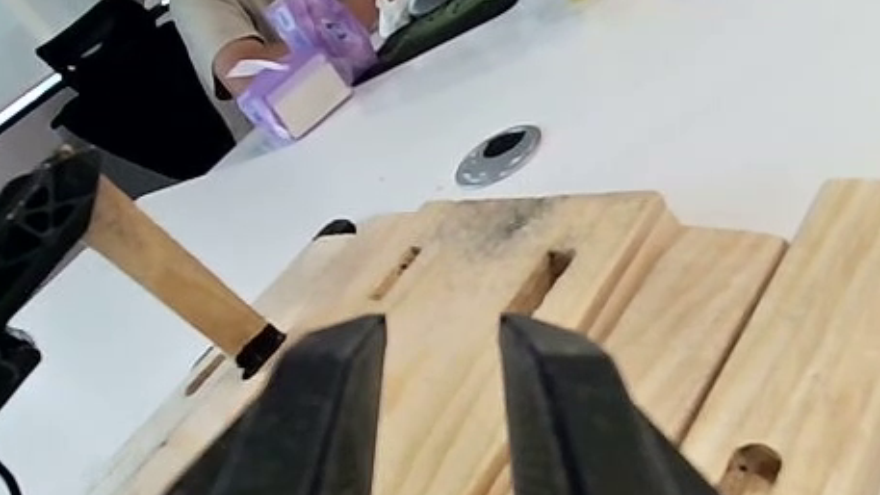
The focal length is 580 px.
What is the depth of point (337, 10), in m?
0.726
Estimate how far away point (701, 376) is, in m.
0.155
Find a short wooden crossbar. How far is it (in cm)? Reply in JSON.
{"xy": [168, 264], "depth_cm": 24.6}
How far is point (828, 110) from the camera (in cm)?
23.3
